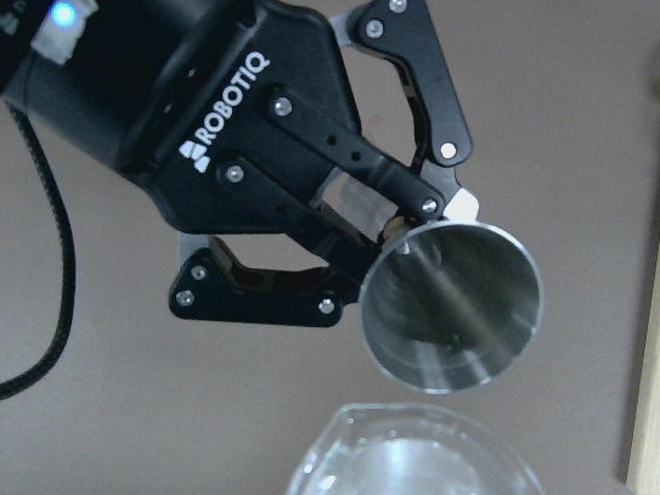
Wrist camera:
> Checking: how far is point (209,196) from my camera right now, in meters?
0.190 meters
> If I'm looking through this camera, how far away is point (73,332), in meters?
0.458 meters
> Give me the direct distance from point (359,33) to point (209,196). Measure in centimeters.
7.2 centimeters
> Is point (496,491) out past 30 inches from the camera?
no
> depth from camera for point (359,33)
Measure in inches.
7.0 inches
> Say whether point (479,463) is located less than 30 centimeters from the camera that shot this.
no
